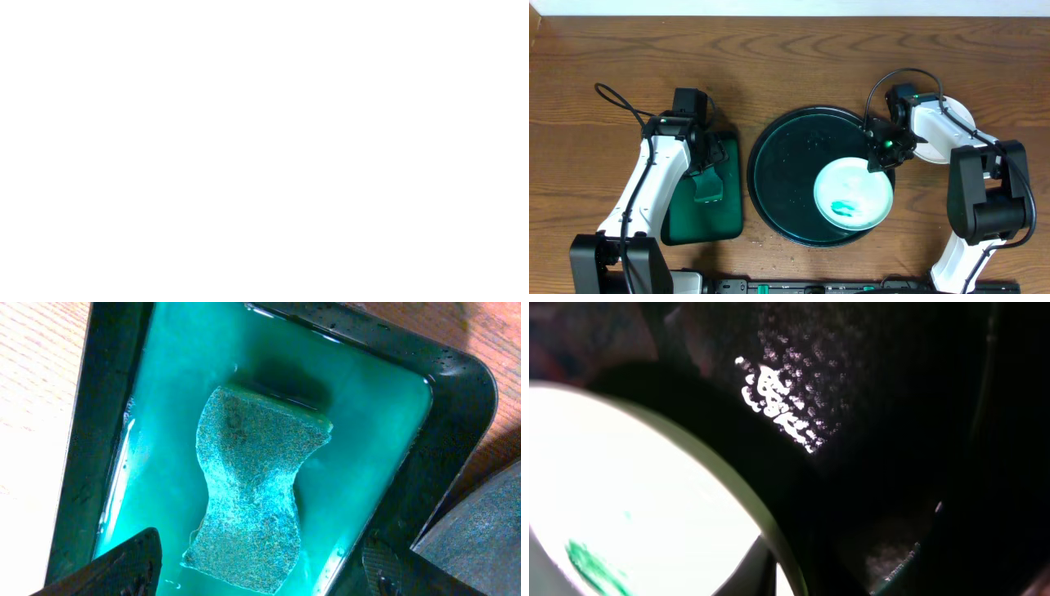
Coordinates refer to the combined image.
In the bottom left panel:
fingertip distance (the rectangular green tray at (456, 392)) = 128 mm.
